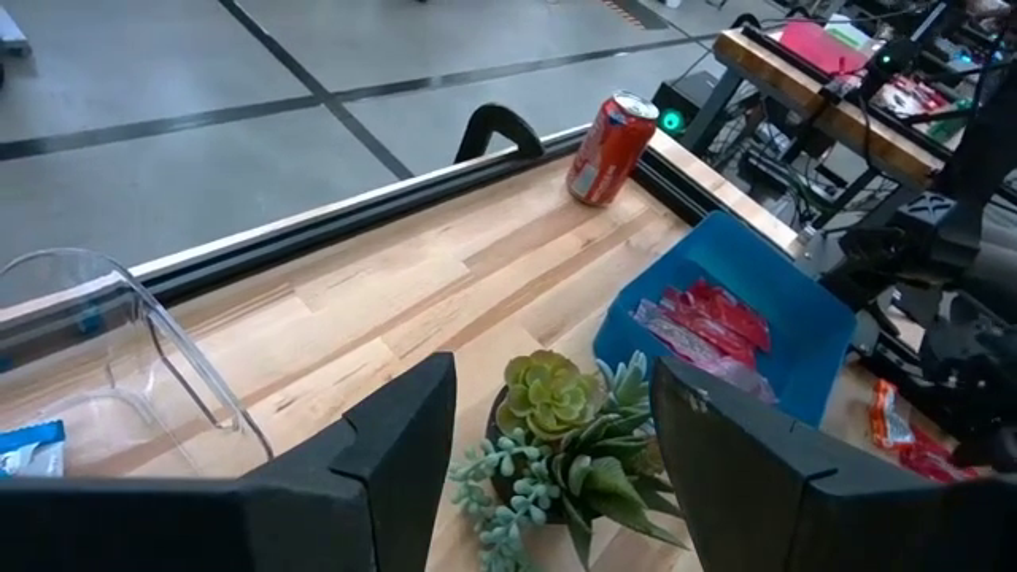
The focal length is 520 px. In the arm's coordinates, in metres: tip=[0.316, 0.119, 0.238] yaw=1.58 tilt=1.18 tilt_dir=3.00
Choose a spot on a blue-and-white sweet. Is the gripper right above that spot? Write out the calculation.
Blue-and-white sweet: at (32, 450)
Going straight down, the gripper lands: below the image
Error right in the image ≈ -0.191 m
Error up in the image ≈ 0.066 m
Image right, in the arm's axes = (cos(yaw), sin(yaw)) = (cos(1.58), sin(1.58)) = (-0.009, 1.000)
Image up, in the arm's axes = (-sin(yaw), cos(yaw)) = (-1.000, -0.009)
Move = error right × image right + error up × image up = -0.191 × (-0.009, 1.000) + 0.066 × (-1.000, -0.009) = (-0.064, -0.192) m
New position = tip + move = (0.316, 0.119) + (-0.064, -0.192) = (0.252, -0.073) m
Length of the move = √((-0.064)² + (-0.192)²) = 0.202 m
Lined up (within 0.02 m)? 0.202 ≥ 0.02, so no
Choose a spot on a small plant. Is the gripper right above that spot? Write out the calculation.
Small plant: at (564, 437)
Going straight down, the gripper lands: below the image
Error right in the image ≈ 0.080 m
Error up in the image ≈ 0.090 m
Image right, in the arm's axes = (cos(yaw), sin(yaw)) = (cos(1.58), sin(1.58)) = (-0.009, 1.000)
Image up, in the arm's axes = (-sin(yaw), cos(yaw)) = (-1.000, -0.009)
Move = error right × image right + error up × image up = 0.080 × (-0.009, 1.000) + 0.090 × (-1.000, -0.009) = (-0.091, 0.079) m
New position = tip + move = (0.316, 0.119) + (-0.091, 0.079) = (0.225, 0.198) m
Length of the move = √((-0.091)² + 0.079²) = 0.121 m
Lined up (within 0.02 m)? 0.121 ≥ 0.02, so no
